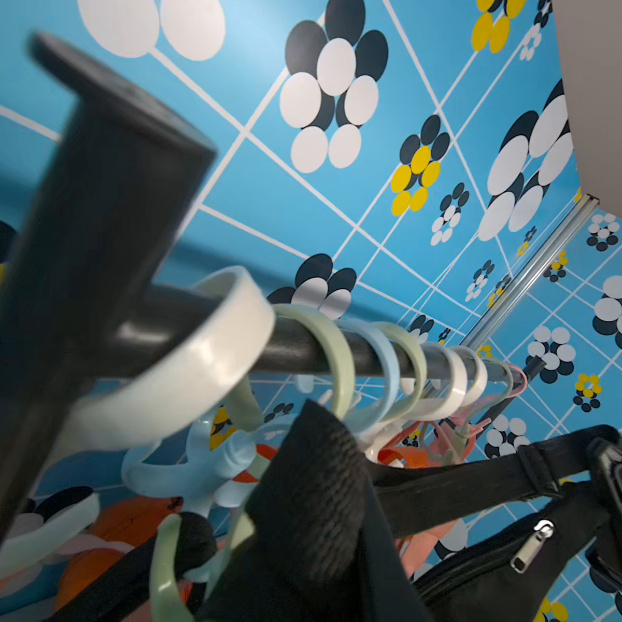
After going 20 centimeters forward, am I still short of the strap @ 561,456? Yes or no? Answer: no
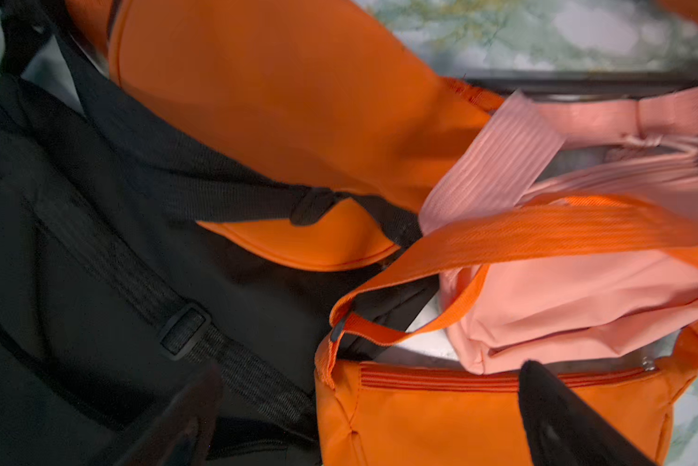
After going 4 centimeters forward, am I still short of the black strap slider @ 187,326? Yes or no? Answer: yes
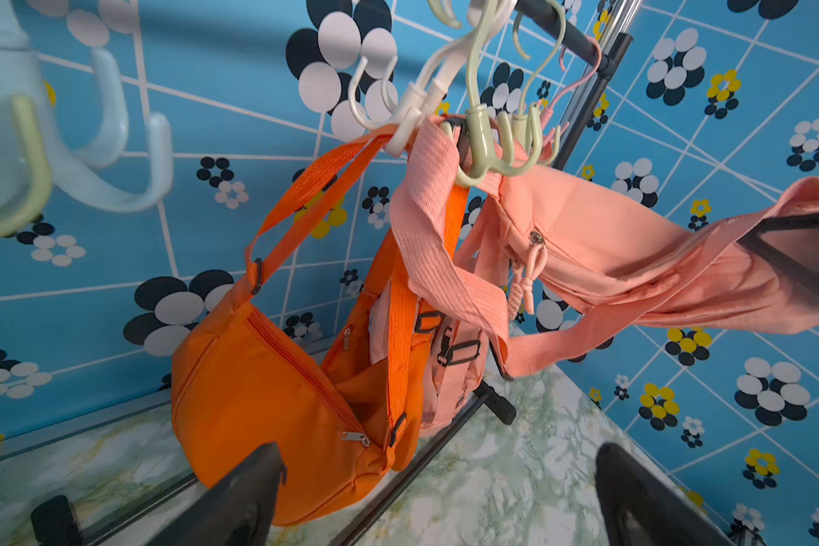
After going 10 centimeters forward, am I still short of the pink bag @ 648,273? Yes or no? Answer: yes
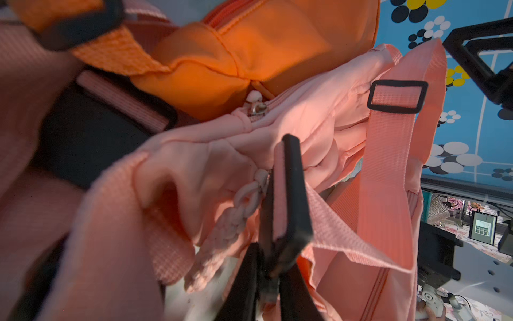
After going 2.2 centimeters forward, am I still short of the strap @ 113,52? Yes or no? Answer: no
